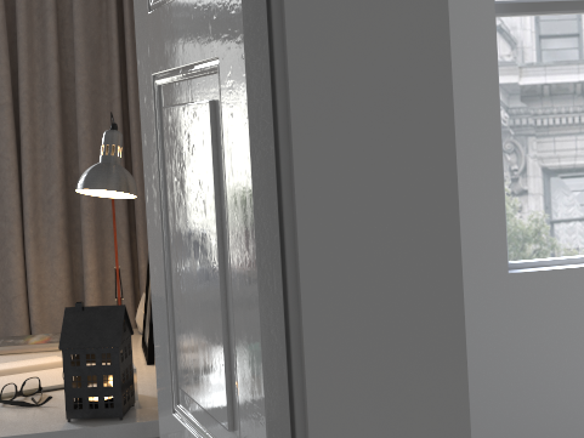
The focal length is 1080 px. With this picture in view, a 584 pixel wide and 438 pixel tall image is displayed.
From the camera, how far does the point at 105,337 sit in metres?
2.33

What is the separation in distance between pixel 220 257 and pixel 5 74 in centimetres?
204

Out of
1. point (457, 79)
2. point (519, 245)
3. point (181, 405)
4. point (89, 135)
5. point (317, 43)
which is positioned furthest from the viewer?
point (519, 245)

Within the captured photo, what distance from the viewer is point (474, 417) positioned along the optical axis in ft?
12.9

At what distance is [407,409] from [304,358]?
0.52ft

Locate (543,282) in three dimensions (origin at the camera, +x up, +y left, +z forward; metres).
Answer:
(-0.23, -0.92, 3.95)

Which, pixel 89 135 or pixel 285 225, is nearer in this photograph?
pixel 285 225

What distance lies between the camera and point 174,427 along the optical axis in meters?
1.95

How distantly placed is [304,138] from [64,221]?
2200 millimetres

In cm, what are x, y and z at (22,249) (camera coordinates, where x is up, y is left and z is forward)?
(-10, 86, 345)

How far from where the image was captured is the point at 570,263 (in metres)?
4.04

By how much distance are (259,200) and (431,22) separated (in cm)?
33

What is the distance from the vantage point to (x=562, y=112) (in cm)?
746

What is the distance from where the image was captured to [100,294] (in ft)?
11.3

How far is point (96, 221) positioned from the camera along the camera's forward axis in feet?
11.3

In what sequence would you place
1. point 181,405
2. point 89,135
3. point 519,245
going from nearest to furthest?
point 181,405
point 89,135
point 519,245

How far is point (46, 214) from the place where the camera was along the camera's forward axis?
3468 millimetres

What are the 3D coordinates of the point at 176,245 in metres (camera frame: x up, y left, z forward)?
(-0.04, 0.20, 1.83)

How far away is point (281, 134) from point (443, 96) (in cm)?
23

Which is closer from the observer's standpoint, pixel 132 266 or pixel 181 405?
pixel 181 405

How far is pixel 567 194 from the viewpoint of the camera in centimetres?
752

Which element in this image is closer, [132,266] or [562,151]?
[132,266]

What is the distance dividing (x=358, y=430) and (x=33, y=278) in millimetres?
2188
